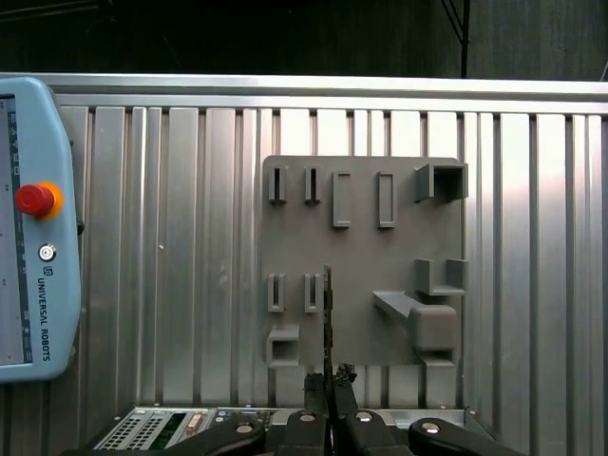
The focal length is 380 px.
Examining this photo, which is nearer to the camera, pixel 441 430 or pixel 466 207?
pixel 441 430

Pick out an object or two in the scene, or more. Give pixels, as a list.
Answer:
- ram (328, 304)

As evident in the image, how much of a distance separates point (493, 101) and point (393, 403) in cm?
34.0

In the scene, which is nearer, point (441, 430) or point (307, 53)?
point (441, 430)

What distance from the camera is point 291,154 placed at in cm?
39.9

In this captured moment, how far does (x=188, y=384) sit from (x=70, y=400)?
125 millimetres

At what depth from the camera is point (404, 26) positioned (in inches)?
48.48

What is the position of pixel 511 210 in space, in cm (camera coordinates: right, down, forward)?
(22.3, -2.4, 40.0)

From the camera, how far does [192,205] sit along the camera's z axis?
1.300ft

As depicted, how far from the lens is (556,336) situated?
39.6cm

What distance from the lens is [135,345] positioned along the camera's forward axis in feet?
1.290

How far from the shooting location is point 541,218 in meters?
0.400

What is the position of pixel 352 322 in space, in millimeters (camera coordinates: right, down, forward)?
(52, 93, 391)

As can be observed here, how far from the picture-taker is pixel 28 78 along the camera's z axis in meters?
0.359

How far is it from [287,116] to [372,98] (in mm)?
94

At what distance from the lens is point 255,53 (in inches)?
48.17

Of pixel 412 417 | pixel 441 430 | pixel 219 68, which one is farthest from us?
pixel 219 68

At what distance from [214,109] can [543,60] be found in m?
1.316
